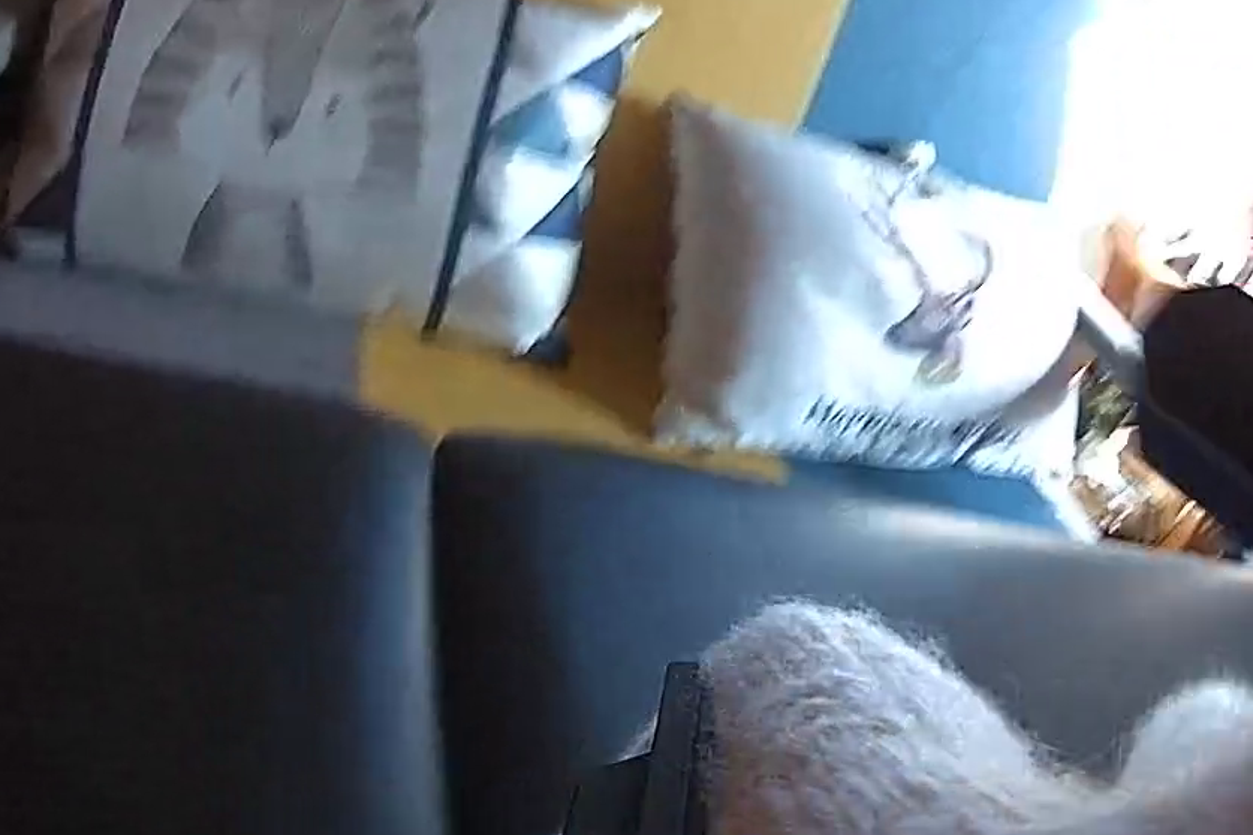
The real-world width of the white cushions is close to 11.6 inches.
